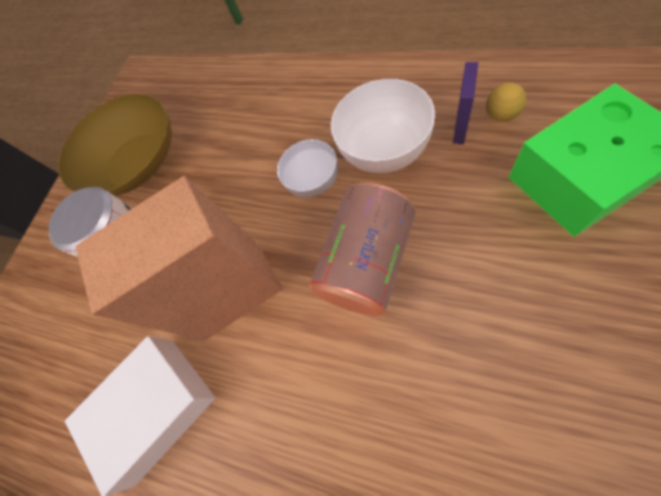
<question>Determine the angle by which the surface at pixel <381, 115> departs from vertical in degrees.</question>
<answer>39</answer>
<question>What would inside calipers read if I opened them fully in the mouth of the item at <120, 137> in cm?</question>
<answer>16</answer>
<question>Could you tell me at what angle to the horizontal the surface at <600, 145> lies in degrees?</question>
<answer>0</answer>
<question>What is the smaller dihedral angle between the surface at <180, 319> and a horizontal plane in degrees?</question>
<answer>90</answer>
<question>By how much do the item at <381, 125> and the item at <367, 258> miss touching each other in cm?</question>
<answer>3</answer>
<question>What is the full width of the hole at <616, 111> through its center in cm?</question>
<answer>2</answer>
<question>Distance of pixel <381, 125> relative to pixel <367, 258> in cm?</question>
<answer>21</answer>
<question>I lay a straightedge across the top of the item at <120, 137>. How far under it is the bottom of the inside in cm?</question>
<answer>4</answer>
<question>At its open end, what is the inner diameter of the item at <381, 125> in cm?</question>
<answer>11</answer>
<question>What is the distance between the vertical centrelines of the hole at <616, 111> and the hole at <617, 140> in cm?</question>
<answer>3</answer>
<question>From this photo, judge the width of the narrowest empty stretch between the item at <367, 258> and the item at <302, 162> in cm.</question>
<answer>5</answer>
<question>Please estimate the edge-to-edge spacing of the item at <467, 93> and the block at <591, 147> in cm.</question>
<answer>6</answer>
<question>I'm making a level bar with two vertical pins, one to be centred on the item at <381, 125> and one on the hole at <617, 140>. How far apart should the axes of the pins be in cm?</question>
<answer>21</answer>
